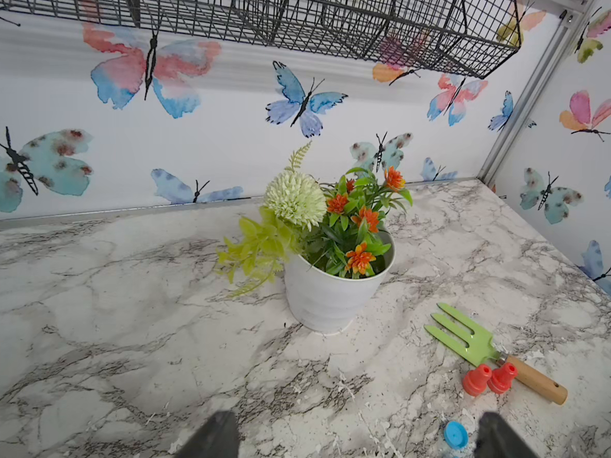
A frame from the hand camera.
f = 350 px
Prompt: Is the green toy fork near <466, 337> more than 1 m distant from the gripper fingertips along a straight line? Return JSON.
Response: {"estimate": false}

Prompt: In the camera's frame, what displacement brings the blue cap near <456, 434> to where the green toy fork near <466, 337> is? Give left/right, up/down and forward/back. Use metres. A rough figure will do. Use signs: + is right and up and forward. Return JSON.
Response: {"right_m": 0.04, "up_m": 0.07, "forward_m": 0.10}

